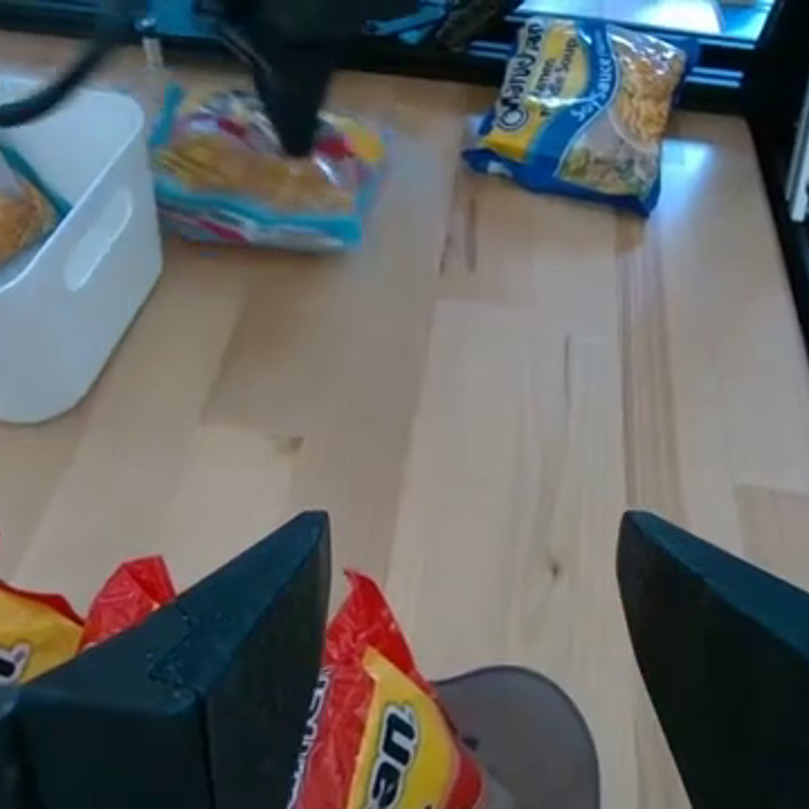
For a narrow frame that holds only half the photo, left or right, which half should go in so the part of the white container at (1, 360) is included?
1) right
2) left
2
Which half of the photo, left or right, would you crop off to keep the part of the white container at (1, 360)?
1) right
2) left
1
